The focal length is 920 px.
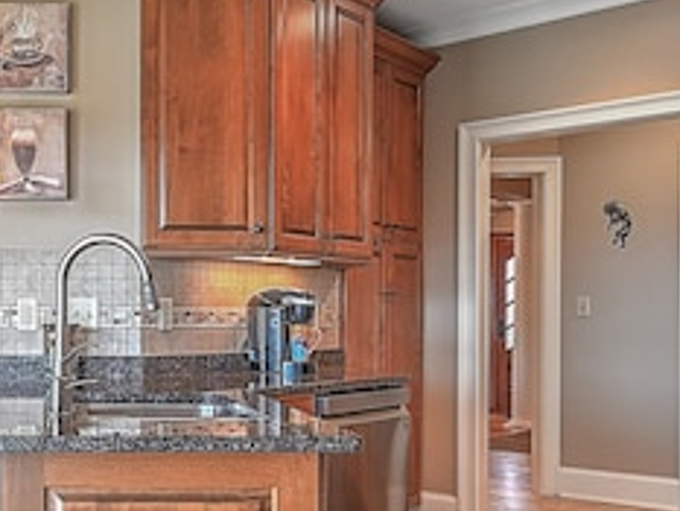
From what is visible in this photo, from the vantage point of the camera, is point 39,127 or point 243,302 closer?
point 39,127

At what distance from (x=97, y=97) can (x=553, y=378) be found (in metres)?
3.83

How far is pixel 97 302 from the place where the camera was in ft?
10.6

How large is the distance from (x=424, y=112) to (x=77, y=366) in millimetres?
2663

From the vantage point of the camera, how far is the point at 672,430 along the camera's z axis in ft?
18.8

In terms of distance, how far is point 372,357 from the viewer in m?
4.50

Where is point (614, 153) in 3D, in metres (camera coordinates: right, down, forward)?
(1.55, -0.59, 6.16)

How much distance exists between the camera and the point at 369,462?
3.25 m

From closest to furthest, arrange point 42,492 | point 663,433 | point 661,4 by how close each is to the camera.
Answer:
point 42,492
point 661,4
point 663,433

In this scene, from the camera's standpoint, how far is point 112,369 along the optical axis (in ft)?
10.6

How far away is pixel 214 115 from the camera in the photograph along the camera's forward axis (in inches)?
130

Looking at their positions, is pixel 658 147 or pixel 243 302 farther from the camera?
pixel 658 147

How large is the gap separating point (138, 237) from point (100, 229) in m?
0.14

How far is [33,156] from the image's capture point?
10.2 ft

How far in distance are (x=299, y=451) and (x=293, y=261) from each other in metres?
2.29

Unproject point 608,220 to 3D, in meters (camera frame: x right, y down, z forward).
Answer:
(1.53, -0.19, 6.16)

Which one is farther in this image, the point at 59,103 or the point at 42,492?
the point at 59,103

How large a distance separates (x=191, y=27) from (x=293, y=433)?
2047 millimetres

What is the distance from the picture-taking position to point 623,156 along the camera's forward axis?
613cm

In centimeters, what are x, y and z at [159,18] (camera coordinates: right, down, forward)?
(-65, -83, 326)

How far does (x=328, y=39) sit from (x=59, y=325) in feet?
6.55

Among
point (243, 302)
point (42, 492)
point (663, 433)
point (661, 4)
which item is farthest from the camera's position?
point (663, 433)

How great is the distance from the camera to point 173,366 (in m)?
3.40
